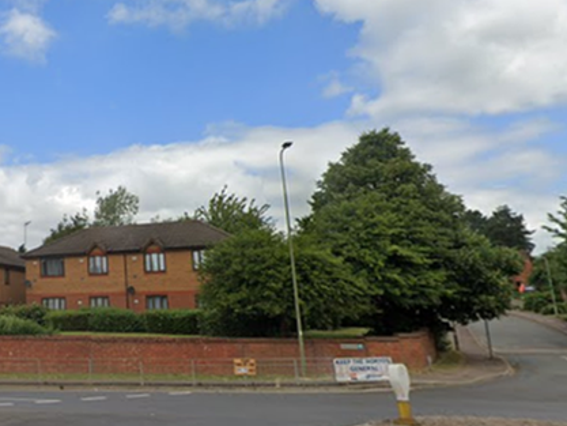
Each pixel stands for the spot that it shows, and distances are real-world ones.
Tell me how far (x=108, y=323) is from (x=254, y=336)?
37.9ft

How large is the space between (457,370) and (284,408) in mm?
17823

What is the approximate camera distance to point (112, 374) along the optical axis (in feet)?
100

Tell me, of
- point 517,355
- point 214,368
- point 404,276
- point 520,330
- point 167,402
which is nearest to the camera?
point 167,402

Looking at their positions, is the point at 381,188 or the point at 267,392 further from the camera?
the point at 381,188

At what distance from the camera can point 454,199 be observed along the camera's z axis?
45.3m

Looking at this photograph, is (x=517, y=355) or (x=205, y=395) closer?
(x=205, y=395)

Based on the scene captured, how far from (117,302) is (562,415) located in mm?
34195

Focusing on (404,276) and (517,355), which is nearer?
(404,276)

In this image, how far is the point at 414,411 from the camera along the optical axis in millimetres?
19716

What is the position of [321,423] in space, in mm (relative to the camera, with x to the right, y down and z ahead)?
(875, 5390, 17363)

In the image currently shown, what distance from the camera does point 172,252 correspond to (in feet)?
157

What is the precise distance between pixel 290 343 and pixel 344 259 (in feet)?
21.3

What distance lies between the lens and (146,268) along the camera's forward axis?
4779 cm

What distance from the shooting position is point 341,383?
95.9 feet

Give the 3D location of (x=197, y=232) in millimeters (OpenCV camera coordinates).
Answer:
(-6534, 1455, 49185)

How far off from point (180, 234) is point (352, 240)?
1638 centimetres

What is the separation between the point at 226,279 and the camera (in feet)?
109

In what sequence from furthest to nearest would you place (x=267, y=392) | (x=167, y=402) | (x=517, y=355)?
(x=517, y=355)
(x=267, y=392)
(x=167, y=402)

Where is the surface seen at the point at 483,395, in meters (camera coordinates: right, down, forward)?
(6.93, 6.55, 25.57)

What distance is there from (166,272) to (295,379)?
20257mm

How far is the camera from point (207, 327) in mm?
37388

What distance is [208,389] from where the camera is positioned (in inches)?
1061
